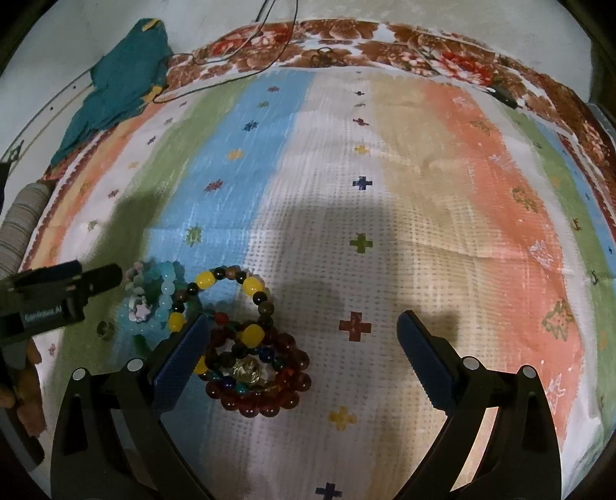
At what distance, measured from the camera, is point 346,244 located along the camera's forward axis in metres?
0.167

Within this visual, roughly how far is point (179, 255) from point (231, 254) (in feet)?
0.171

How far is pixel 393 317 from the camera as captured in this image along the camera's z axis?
139 mm

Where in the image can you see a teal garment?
[115,84]

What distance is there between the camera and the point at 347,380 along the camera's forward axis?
124 millimetres

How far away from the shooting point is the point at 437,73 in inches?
13.76

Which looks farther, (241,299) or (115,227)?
(115,227)

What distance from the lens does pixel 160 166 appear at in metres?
0.258

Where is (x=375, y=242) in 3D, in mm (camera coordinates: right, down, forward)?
(49, -6, 165)

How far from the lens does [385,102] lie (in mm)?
280

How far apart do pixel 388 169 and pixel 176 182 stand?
22.9 cm

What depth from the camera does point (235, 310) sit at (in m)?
0.155

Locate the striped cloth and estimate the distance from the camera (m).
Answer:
[404,184], 0.193 m

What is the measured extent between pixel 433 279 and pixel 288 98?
1.045ft

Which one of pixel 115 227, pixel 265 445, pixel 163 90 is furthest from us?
pixel 163 90

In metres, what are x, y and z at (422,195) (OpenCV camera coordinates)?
(0.100, -0.048, 0.185)

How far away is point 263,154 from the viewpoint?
0.235 m

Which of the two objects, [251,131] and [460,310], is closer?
[460,310]

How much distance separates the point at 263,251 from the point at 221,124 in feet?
0.758
